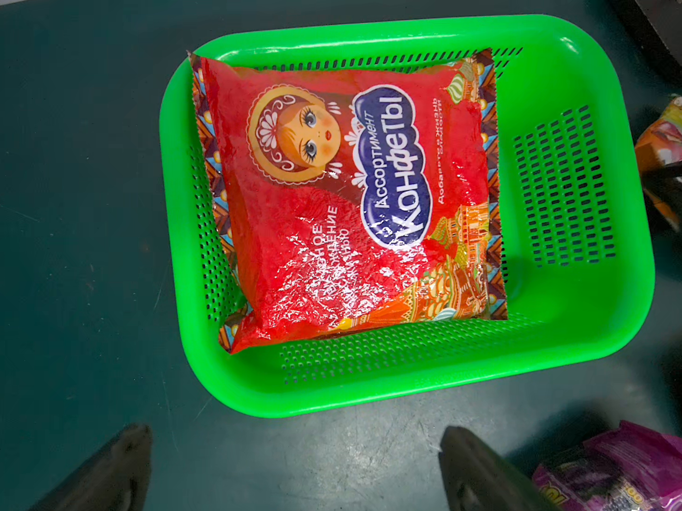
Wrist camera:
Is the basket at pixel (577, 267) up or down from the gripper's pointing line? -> Down
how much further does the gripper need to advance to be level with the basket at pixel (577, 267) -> 194 mm
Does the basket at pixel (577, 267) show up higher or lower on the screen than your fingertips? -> Higher
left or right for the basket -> Right
